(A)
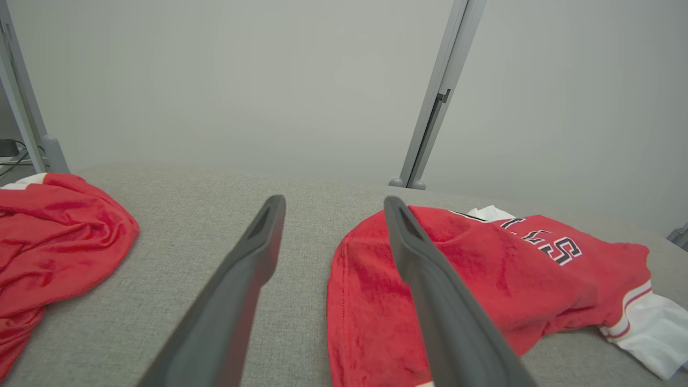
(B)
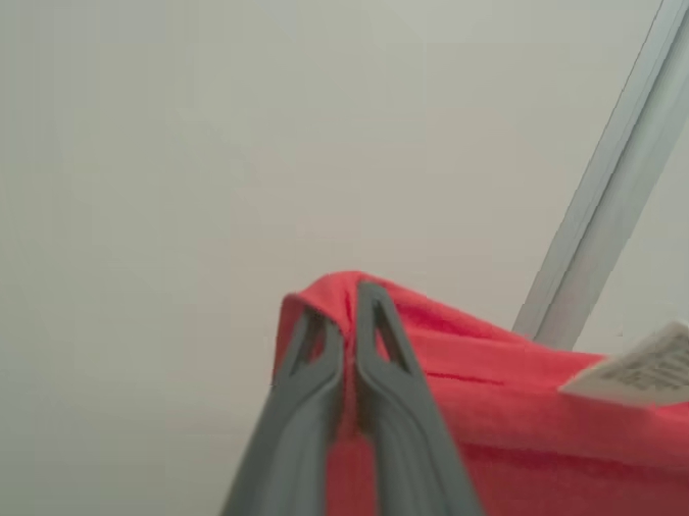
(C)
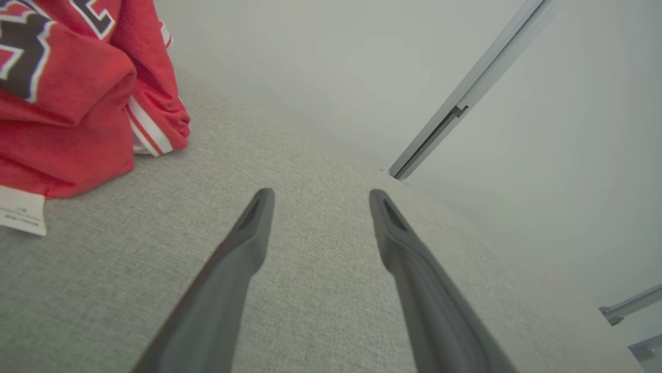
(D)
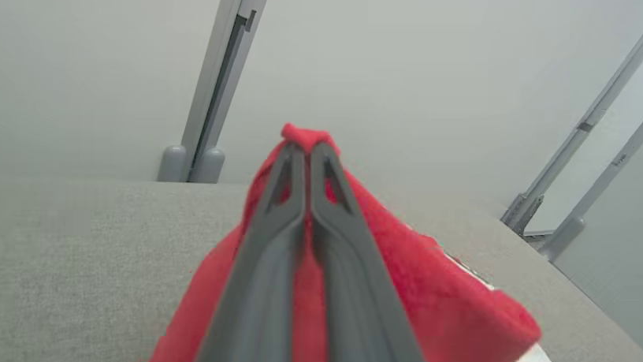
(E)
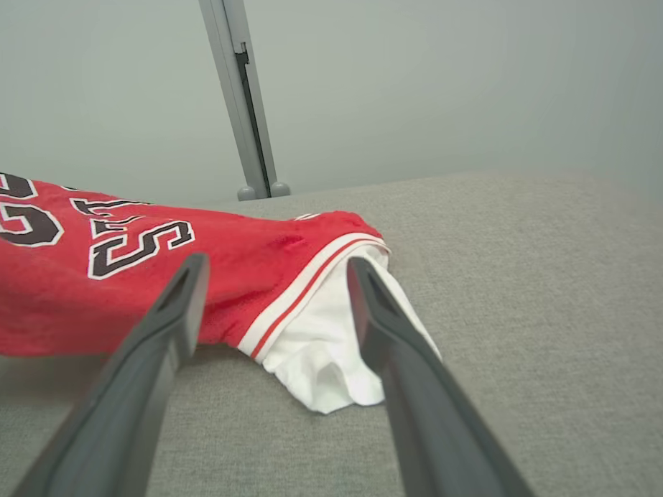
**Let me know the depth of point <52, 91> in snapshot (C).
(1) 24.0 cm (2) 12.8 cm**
2

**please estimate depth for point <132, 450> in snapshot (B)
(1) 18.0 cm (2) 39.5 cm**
2

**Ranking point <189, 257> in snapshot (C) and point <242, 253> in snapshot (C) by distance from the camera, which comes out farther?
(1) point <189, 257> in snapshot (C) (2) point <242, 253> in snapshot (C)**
1

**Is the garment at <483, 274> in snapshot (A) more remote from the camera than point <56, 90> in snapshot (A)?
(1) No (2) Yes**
1

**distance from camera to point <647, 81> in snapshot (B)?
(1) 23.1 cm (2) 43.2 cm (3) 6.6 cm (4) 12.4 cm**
2

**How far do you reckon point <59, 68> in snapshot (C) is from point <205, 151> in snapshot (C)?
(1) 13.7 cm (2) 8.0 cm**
1

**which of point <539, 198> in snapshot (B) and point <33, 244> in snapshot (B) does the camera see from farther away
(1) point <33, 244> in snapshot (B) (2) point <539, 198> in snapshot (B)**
2

